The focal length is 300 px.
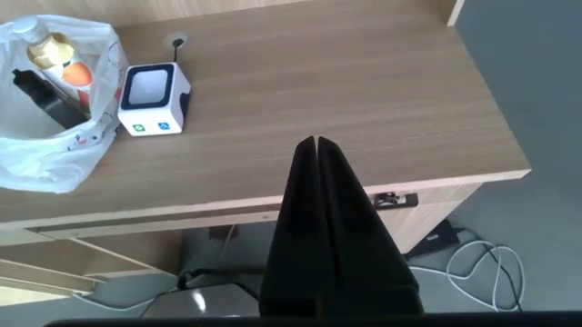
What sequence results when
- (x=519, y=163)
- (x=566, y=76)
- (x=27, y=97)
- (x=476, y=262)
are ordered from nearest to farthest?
(x=519, y=163) → (x=27, y=97) → (x=476, y=262) → (x=566, y=76)

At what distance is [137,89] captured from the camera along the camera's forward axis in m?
0.486

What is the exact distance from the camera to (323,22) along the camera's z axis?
61.6 cm

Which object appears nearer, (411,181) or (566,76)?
(411,181)

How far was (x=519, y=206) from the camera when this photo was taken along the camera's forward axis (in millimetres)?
1125

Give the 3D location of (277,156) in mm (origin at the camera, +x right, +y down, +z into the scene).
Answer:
(-20, -8, 464)

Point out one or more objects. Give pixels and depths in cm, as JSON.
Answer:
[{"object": "scanner", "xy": [153, 97], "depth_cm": 48.1}, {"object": "tabletop", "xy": [364, 90], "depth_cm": 51.8}, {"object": "shopping bag", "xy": [45, 154], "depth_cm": 43.1}]

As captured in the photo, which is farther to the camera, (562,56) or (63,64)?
(562,56)

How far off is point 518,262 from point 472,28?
1.227 m

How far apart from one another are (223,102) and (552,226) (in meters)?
1.263

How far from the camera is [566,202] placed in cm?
112.6

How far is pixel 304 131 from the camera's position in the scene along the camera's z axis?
1.592 ft

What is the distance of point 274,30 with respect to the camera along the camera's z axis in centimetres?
61.4

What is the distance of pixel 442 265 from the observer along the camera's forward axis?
1.054 metres

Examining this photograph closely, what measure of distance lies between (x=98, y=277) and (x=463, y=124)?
4.057ft

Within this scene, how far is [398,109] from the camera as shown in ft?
1.614

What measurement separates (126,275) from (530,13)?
2338mm

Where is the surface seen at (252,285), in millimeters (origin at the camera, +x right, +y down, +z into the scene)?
(-133, 428, 1020)
